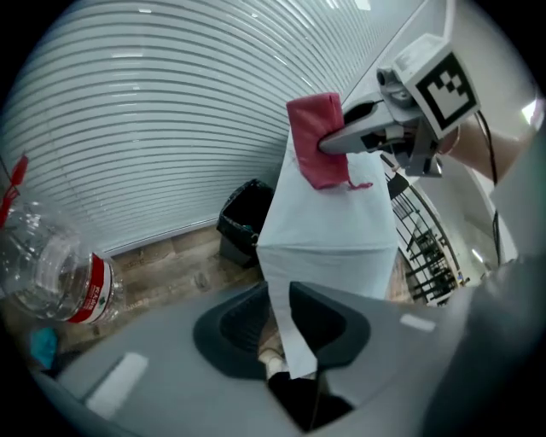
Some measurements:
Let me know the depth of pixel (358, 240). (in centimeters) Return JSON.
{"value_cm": 13.5}
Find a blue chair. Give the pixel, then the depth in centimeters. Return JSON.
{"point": null, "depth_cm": null}
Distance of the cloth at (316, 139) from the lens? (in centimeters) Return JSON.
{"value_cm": 15.9}
